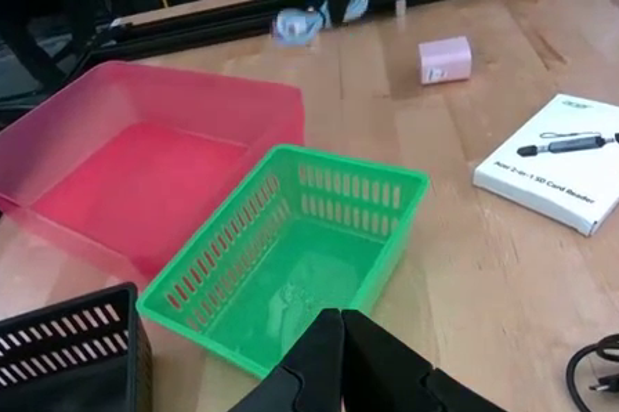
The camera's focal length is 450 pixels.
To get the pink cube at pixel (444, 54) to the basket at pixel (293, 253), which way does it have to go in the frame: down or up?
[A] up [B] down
[B] down
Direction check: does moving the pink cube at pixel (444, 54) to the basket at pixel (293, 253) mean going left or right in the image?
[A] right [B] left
[B] left
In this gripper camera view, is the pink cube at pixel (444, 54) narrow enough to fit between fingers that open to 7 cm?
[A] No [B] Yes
[B] Yes
